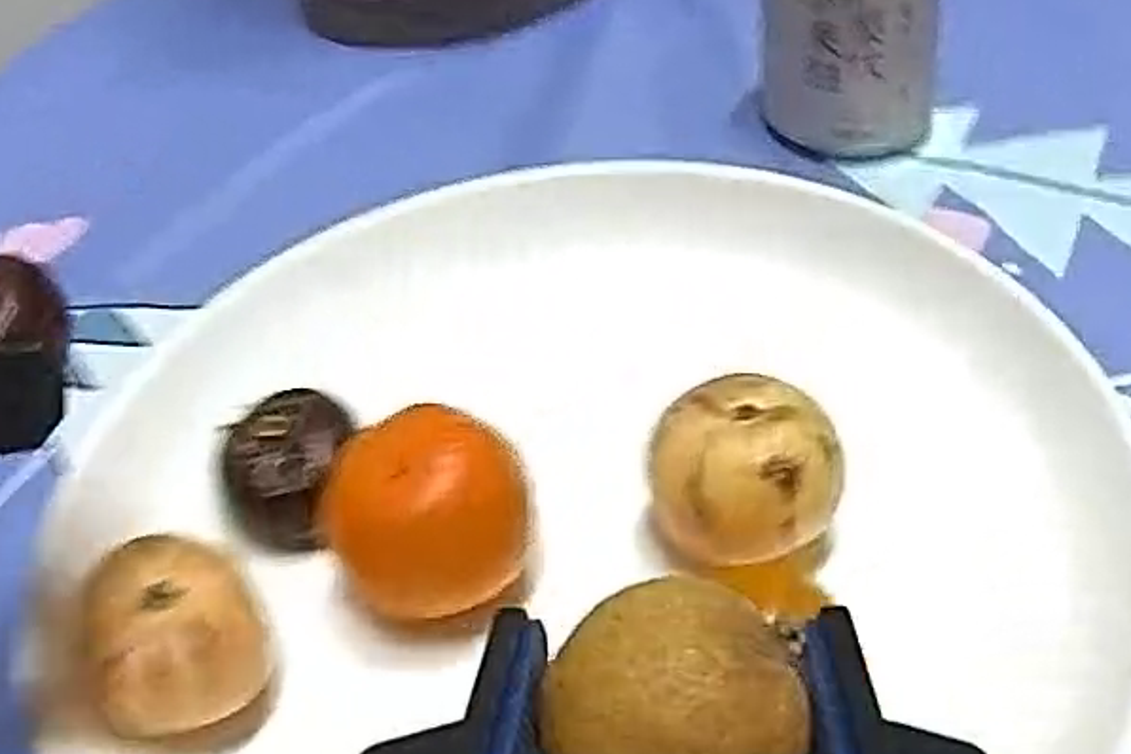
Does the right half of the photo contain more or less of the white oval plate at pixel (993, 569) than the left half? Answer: more
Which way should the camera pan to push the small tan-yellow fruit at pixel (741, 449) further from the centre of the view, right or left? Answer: left
